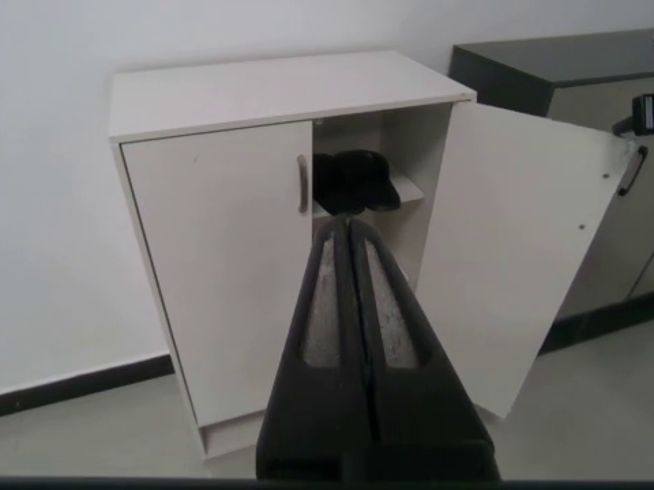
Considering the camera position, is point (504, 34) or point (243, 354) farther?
point (504, 34)

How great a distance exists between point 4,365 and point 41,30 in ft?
2.794

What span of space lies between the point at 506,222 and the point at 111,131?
698 mm

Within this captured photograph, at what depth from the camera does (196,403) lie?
972mm

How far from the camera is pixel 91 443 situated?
116.5 cm

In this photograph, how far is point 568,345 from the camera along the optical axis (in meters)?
1.474

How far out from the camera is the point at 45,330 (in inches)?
43.62

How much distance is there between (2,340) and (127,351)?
30.1 centimetres

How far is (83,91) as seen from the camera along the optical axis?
0.841 meters

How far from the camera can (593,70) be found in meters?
0.899

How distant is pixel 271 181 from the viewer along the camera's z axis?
72.0cm

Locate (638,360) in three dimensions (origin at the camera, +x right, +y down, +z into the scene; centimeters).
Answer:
(98.8, 36.6, 144.4)

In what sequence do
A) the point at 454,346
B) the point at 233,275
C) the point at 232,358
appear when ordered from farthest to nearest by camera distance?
the point at 454,346 > the point at 232,358 > the point at 233,275

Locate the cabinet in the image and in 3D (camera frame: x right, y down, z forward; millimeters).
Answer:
(285, 95), at (-69, -244, 730)

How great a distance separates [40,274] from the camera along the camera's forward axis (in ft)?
3.338

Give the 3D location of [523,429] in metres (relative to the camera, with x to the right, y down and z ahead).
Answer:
(0.548, 0.516, 1.257)

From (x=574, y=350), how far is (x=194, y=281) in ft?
4.165

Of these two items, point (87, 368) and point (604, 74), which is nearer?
point (604, 74)
